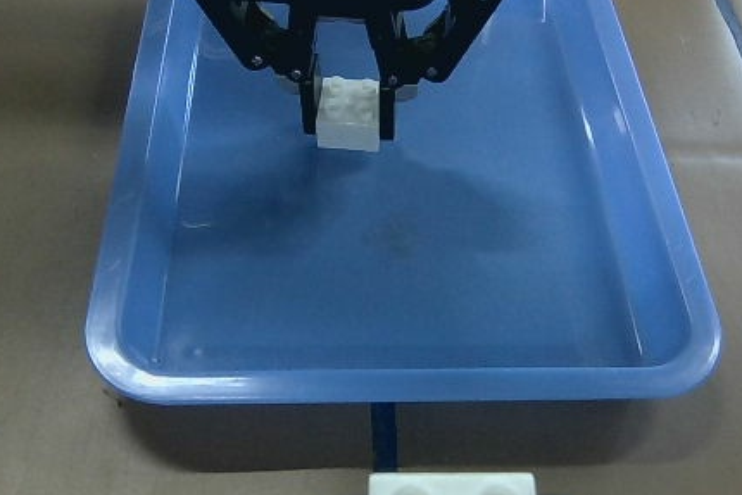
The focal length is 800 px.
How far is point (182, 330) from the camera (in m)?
0.354
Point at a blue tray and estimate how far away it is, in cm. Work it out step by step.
Pixel: (506, 256)
Opposite edges: (119, 166), (663, 159)
Apparent size = √((663 - 119)² + (166 - 159)²) = 544 px
Physical size ≈ 26.1 cm
Distance from the camera = focal length · physical size / apparent size = 800 · 26.1 / 544 = 38.4 cm
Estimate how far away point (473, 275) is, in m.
0.385
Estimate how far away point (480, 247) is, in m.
0.395
